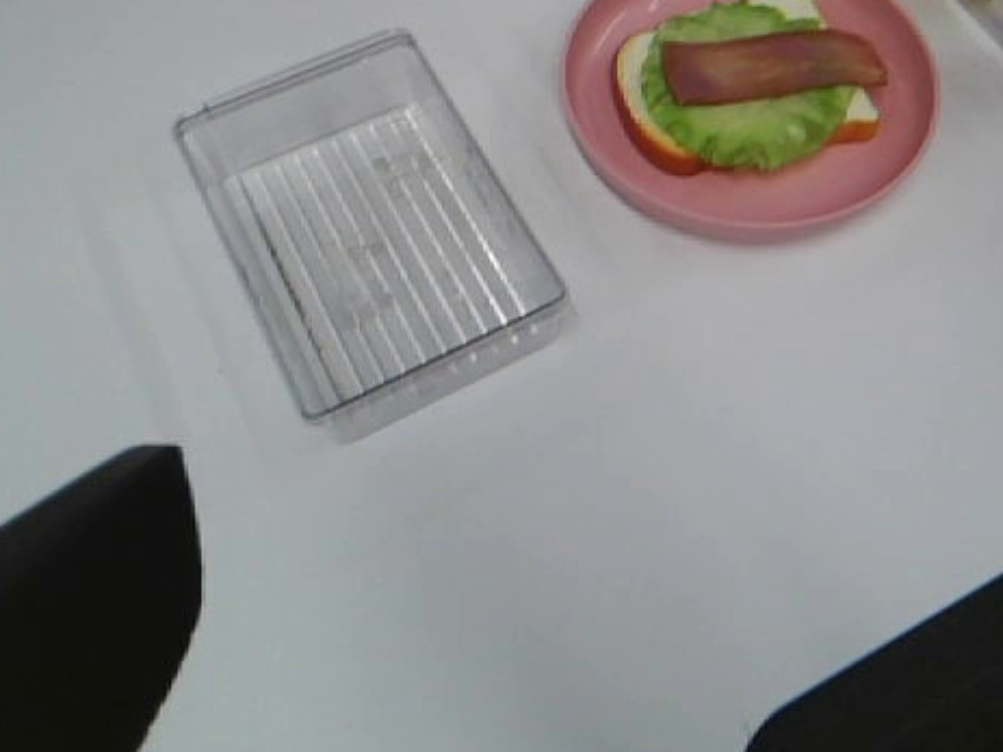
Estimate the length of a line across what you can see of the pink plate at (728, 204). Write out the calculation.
Actual span: about 20.7 cm
Opposite edges: (564, 91), (936, 91)
Span in pixels = 936 - 564 = 372 px
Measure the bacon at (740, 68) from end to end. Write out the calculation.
Actual span: about 12.0 cm
Opposite edges: (666, 75), (878, 57)
Span in pixels = sqrt((878 - 666)^2 + (75 - 57)^2) = 213 px
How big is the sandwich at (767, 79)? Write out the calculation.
Actual span: about 14.6 cm
Opposite edges: (625, 124), (871, 47)
Span in pixels = sqrt((871 - 625)^2 + (124 - 47)^2) = 258 px
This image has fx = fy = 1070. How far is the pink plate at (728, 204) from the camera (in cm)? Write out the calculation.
Depth = focal length * actual span / span in pixels = 1070 * 20.7 / 372 = 59.5 cm
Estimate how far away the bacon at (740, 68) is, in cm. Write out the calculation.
Depth = focal length * actual span / span in pixels = 1070 * 12.0 / 213 = 60.3 cm
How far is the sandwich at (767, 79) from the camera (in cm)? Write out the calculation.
Depth = focal length * actual span / span in pixels = 1070 * 14.6 / 258 = 60.6 cm
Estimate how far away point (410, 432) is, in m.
0.517
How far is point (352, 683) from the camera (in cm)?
46.0
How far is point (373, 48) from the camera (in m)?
0.570
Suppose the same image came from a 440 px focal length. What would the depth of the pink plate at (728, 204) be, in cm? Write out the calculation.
Depth = focal length * actual span / span in pixels = 440 * 20.7 / 372 = 24.5 cm
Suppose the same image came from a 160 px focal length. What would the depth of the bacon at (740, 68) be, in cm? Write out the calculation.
Depth = focal length * actual span / span in pixels = 160 * 12.0 / 213 = 9.0 cm
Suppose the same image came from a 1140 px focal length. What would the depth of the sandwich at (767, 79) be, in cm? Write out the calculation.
Depth = focal length * actual span / span in pixels = 1140 * 14.6 / 258 = 64.5 cm
